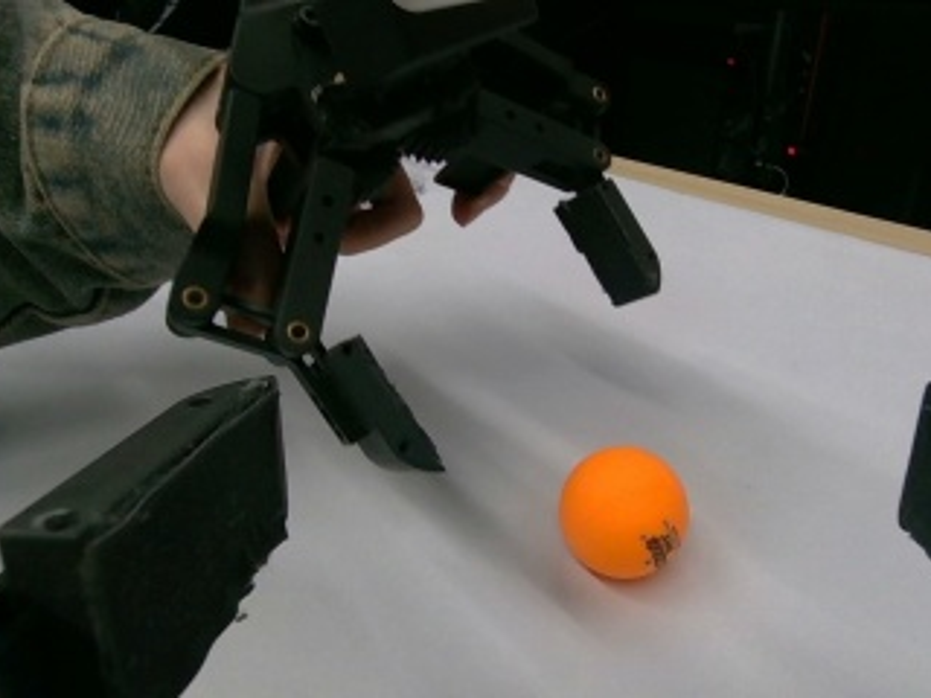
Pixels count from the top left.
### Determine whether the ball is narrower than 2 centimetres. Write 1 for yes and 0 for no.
0

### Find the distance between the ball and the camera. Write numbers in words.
Eighteen centimetres.

